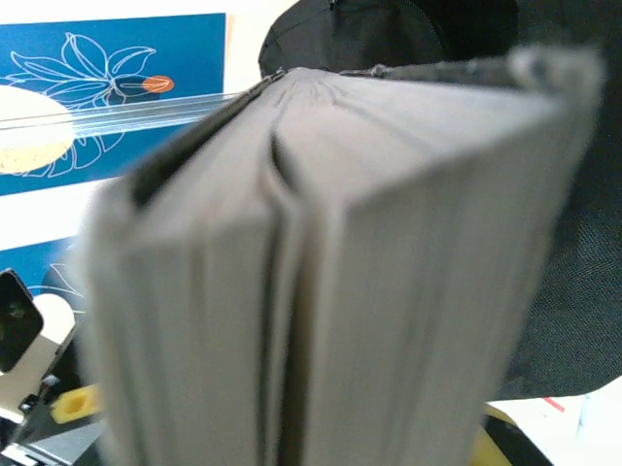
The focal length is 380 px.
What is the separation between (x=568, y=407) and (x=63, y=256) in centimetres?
83.7

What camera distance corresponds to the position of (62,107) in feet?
2.475

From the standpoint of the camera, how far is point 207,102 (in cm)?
86.3

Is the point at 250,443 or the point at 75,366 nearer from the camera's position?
the point at 250,443

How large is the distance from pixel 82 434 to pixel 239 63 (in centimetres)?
73.8

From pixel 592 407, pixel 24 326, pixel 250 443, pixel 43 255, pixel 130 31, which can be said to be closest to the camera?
pixel 250 443

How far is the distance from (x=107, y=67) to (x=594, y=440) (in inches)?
32.60

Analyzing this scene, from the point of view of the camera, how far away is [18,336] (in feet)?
0.698

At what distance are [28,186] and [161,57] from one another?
0.383 metres

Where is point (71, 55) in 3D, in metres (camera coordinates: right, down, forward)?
(-0.393, -0.293, 0.627)

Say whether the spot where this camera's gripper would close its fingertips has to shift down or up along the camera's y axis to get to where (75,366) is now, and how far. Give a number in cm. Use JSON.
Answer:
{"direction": "down", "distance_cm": 4.6}

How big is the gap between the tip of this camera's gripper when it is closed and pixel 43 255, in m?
0.841

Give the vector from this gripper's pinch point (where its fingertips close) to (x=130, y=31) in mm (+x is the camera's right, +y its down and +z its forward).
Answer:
(-288, -358, 516)

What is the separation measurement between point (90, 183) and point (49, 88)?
0.191 metres

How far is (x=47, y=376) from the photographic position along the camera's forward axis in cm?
21.7

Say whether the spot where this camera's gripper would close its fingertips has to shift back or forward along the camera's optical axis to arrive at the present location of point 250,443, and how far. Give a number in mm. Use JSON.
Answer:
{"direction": "back", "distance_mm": 35}

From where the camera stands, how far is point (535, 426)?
32.0cm

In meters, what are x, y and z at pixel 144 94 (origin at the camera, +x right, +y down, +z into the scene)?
(-0.341, -0.286, 0.789)

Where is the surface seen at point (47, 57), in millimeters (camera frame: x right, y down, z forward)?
(-428, -286, 619)

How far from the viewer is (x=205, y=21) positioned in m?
0.629

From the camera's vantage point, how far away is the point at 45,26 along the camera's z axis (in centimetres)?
56.0

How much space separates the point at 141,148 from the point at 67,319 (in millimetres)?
384

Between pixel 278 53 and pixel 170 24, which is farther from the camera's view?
pixel 170 24

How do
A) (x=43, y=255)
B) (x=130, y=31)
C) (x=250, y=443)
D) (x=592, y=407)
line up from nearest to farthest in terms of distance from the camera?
(x=250, y=443), (x=592, y=407), (x=130, y=31), (x=43, y=255)

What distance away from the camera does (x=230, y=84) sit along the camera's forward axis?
0.832 m

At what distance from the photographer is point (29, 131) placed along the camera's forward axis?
0.771 meters
